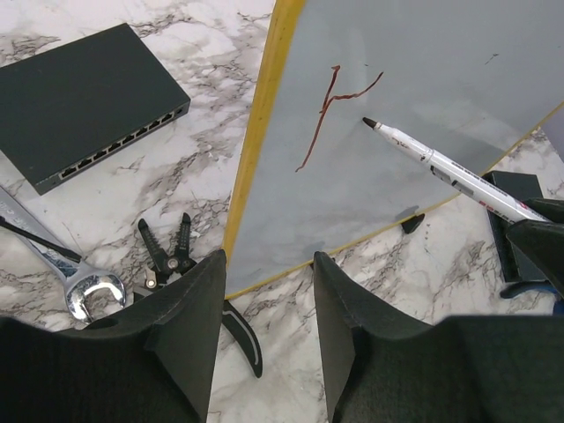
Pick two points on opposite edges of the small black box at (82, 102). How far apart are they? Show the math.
Physical size ≈ 10.5 cm
Endpoints: (53, 49), (112, 154)
Apparent size = √((112 − 53)² + (154 − 49)²) = 120 px
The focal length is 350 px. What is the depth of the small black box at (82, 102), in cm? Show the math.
Depth = focal length × physical size ÷ apparent size = 350 × 10.5 ÷ 120 = 30.6 cm
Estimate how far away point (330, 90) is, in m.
0.136
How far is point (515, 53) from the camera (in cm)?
19.1
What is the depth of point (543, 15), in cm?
17.2
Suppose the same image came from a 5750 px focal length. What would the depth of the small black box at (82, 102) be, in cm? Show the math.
Depth = focal length × physical size ÷ apparent size = 5750 × 10.5 ÷ 120 = 503.1 cm
